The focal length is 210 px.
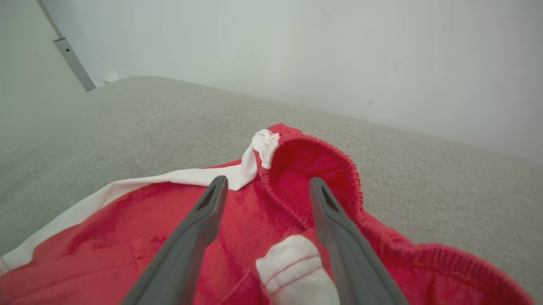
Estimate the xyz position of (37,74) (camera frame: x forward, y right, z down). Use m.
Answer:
(0.736, -0.873, -0.293)

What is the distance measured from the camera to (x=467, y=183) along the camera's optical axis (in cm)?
18.0

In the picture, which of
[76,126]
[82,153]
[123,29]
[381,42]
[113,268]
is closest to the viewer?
[113,268]

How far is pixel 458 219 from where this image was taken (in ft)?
0.50

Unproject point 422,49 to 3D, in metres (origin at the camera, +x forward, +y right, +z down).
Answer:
(0.377, 0.286, -0.192)

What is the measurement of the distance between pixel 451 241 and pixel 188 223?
0.563ft

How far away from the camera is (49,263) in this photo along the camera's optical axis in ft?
0.39

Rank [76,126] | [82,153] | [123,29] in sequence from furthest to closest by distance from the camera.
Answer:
[123,29], [76,126], [82,153]

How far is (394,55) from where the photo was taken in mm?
405

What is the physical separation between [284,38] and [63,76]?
92.9cm

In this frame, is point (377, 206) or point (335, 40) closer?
point (377, 206)

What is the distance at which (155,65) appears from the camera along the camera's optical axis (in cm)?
78.5

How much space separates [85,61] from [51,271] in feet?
4.31

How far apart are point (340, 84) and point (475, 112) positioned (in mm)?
273

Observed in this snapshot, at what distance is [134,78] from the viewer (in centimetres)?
45.1

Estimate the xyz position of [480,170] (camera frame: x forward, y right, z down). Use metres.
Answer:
(0.193, 0.205, 0.018)

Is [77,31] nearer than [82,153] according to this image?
No

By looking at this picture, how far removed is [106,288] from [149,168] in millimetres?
113

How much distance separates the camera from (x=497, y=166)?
0.650 ft

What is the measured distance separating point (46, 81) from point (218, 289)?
1.11m

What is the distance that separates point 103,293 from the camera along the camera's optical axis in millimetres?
108

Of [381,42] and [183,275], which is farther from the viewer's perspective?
[381,42]

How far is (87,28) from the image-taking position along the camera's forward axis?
2.762 feet
